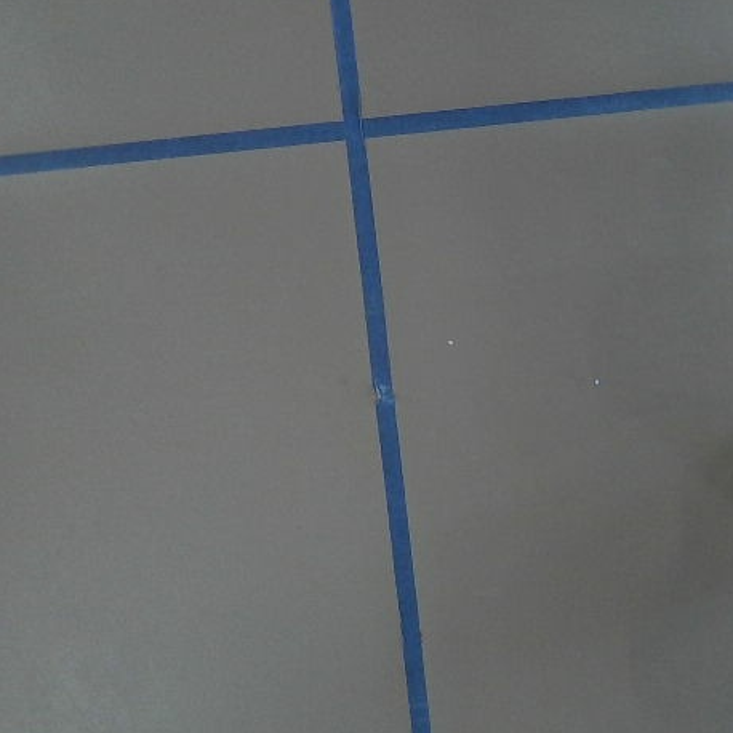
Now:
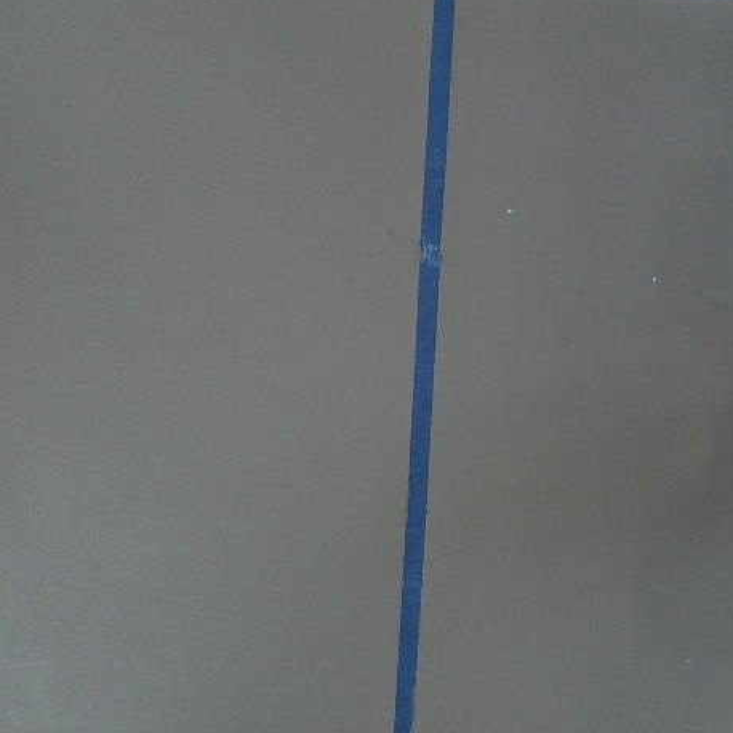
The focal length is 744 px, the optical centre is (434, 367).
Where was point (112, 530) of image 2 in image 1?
[129, 700]
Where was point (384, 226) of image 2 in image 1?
[337, 376]
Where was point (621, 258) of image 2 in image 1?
[563, 367]
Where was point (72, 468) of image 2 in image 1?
[83, 648]
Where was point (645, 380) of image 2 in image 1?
[606, 476]
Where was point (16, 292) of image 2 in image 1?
[8, 493]
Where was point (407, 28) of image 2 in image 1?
[328, 193]
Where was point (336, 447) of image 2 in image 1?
[326, 588]
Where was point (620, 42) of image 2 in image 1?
[525, 172]
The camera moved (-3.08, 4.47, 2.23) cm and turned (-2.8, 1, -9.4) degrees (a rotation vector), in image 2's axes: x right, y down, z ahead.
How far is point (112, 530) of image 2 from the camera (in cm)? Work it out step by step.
In image 1: (129, 700)
Lens distortion: small
Corrected for the turn = (129, 700) rotated by (2.8, -1, 9.4) degrees = (73, 606)
Shift in y = 606 - 530 = 76 px
Pixels from centre = 606 - 367 = 239 px
Depth = (focal length · move down - pixels from centre · move ahead) / shift = (744 · 4.47 - 239 · 2.23) / 76 = (3325.68 - 532.97) / 76 = 2792.71 / 76 = 36.7 cm
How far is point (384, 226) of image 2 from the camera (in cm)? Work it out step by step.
In image 1: (337, 376)
Lens distortion: small
Corrected for the turn = (337, 376) rotated by (2.8, -1, 9.4) degrees = (327, 323)
Shift in y = 323 - 226 = 97 px
Pixels from centre = 323 - 367 = -44 px
Depth = (focal length · move down - pixels from centre · move ahead) / shift = (744 · 4.47 - (-44) · 2.23) / 97 = (3325.68 - (-98.12)) / 97 = 3423.8 / 97 = 35.3 cm
